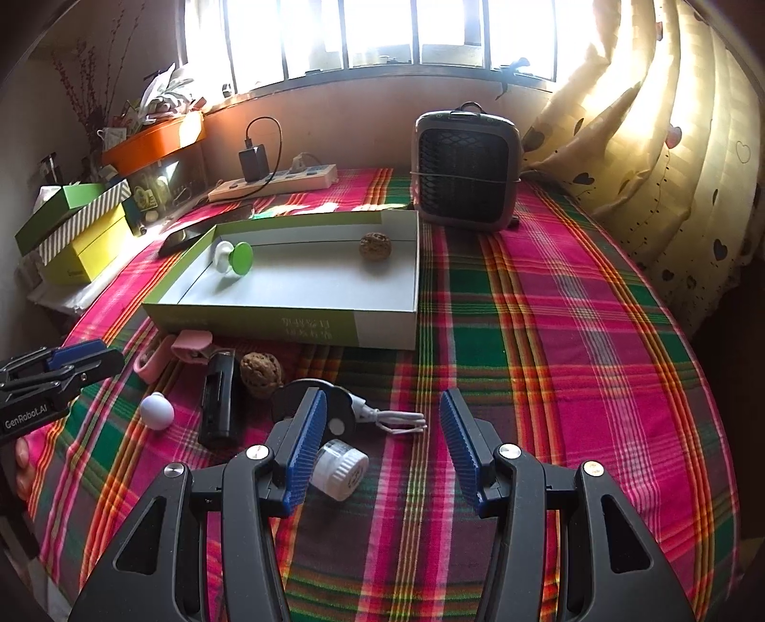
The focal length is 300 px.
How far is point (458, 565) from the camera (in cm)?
9.9
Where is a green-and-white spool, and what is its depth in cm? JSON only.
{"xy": [234, 257], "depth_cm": 25.5}
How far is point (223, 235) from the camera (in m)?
0.308
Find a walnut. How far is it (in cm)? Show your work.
Location: (376, 247)
Opposite edges: (359, 247), (391, 247)
Apparent size = 391 - 359 = 32 px
Actual size ≈ 2.9 cm
Depth = focal length * actual size / apparent size = 300 * 2.9 / 32 = 27.2 cm
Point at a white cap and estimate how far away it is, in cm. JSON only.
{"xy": [340, 467], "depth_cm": 11.7}
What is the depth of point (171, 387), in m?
0.181
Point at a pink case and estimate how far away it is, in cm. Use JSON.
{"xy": [191, 342], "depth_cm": 18.2}
